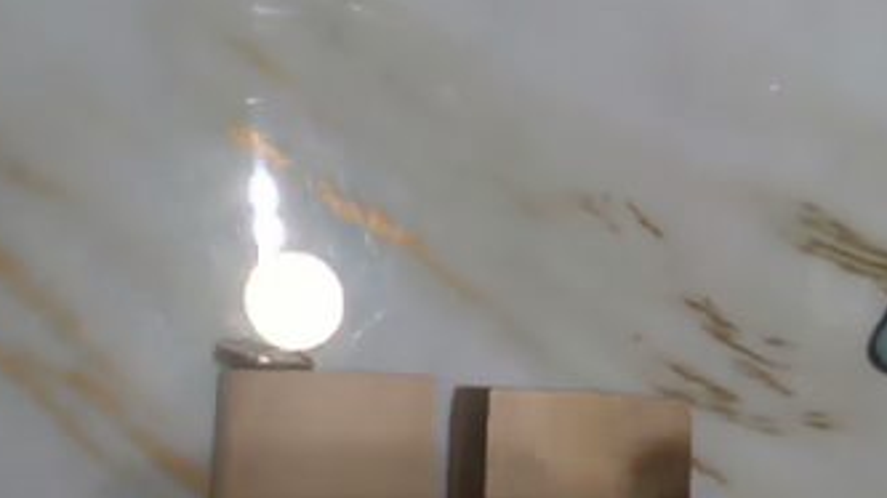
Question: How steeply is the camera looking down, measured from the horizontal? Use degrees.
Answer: 78

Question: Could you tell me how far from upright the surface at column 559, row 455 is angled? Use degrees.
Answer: 89

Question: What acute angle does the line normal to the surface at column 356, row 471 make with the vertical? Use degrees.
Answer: 0

